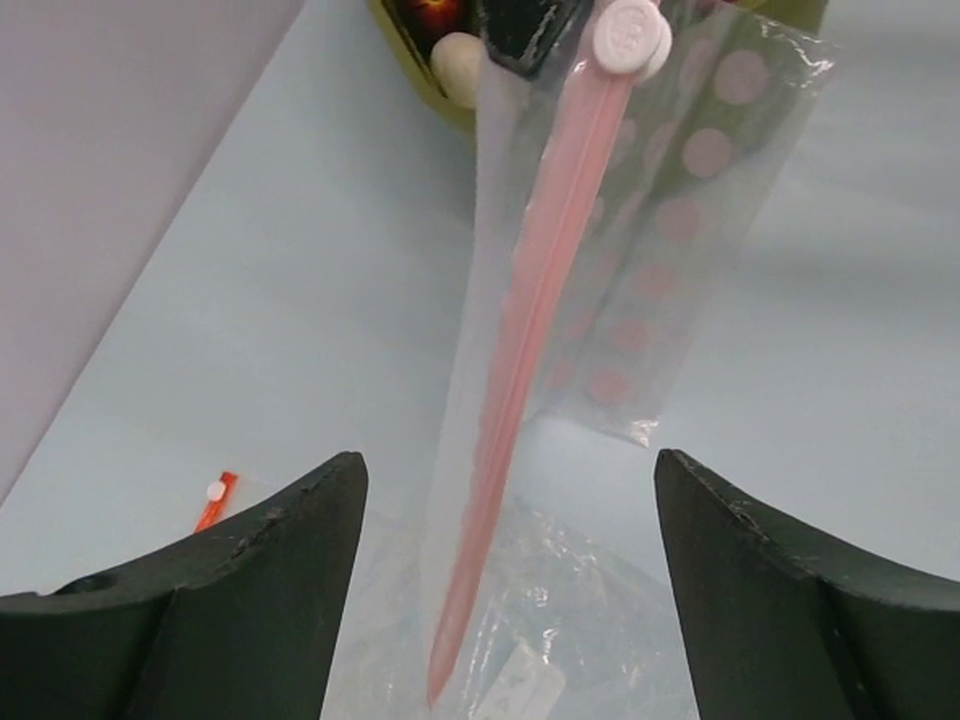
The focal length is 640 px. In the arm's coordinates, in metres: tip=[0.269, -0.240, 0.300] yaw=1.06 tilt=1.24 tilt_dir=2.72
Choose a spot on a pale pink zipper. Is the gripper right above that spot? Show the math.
Pale pink zipper: pixel (592, 106)
Spot straight below the gripper: (623, 550)
Gap right in the picture ≈ 0.029 m (measured parallel to the ground, though from here the point appears left of the landing spot)
Gap up in the picture ≈ 0.076 m
Picture right, in the arm's axes = (cos(yaw), sin(yaw)) = (cos(1.06), sin(1.06)) = (0.489, 0.872)
Picture up, in the arm's axes = (-sin(yaw), cos(yaw)) = (-0.872, 0.489)
Move = gap right × picture right + gap up × picture up = 0.029 × (0.489, 0.872) + 0.076 × (-0.872, 0.489) = (-0.052, 0.062) m
Target = tip + move = (0.269, -0.240) + (-0.052, 0.062) = (0.217, -0.178) m
Length of the move = √((-0.052)² + 0.062²) = 0.081 m
Lined up (within 0.02 m)? 0.081 ≥ 0.02, so no
